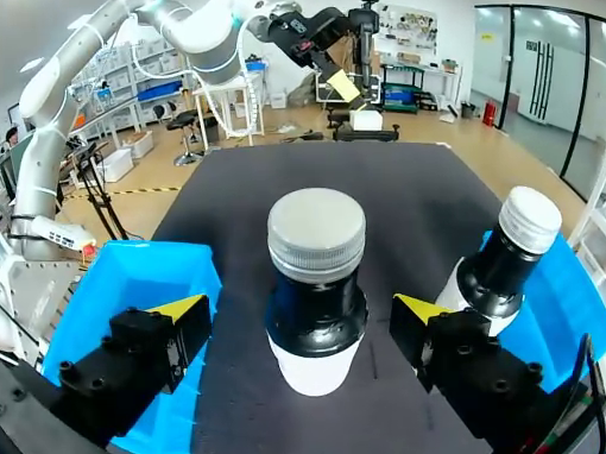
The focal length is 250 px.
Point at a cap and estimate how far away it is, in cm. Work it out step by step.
Location: (316, 225)
Edges: (267, 235), (364, 235)
Span in pixels = 364 - 267 = 97 px
Physical span ~ 3.6 cm
Distance = focal length * physical span / span in pixels = 250 * 3.6 / 97 = 9.3 cm
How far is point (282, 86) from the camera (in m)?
3.761
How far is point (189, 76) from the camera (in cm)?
329.1
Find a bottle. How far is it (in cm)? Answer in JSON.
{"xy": [485, 283], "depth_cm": 12.6}
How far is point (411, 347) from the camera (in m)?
0.082
